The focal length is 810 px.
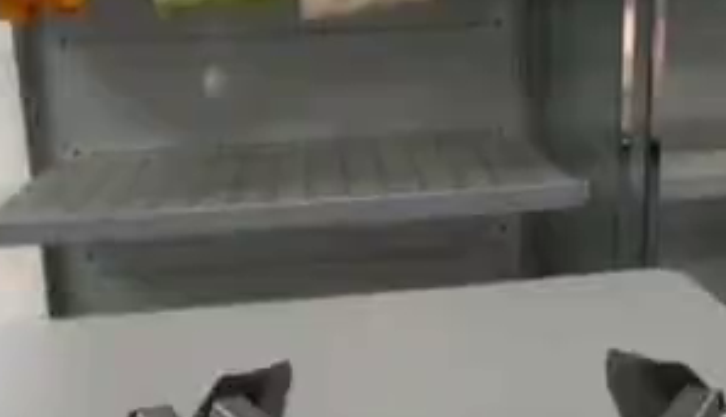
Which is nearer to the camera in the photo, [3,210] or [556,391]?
[556,391]

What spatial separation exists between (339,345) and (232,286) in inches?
40.61

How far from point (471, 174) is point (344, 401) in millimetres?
817

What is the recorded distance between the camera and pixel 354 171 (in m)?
1.336

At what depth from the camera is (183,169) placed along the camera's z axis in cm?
141.8

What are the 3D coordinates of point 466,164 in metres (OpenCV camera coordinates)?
(0.177, -0.074, 1.349)

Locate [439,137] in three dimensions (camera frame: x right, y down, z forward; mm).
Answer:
(149, -134, 1529)

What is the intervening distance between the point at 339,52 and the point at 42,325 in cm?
96.9

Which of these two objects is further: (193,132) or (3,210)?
(193,132)

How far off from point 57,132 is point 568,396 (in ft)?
4.189

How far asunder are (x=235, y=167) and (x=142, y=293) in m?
0.354

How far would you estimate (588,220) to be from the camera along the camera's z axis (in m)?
1.254

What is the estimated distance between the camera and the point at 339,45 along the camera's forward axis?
59.58 inches

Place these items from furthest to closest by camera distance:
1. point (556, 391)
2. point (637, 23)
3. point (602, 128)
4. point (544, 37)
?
1. point (544, 37)
2. point (602, 128)
3. point (637, 23)
4. point (556, 391)

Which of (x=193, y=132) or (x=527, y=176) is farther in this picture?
(x=193, y=132)

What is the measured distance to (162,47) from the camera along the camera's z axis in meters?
1.505

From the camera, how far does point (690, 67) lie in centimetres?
154.5

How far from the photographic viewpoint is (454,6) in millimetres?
1502

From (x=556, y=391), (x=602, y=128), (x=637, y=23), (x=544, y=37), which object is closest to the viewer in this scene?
(x=556, y=391)

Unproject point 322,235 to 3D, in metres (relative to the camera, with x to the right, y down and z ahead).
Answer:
(-0.073, 0.051, 1.567)

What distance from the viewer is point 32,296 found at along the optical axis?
1.829 m

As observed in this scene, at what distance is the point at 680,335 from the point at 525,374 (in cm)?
12.8

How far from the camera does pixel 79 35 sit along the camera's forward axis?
1495 millimetres
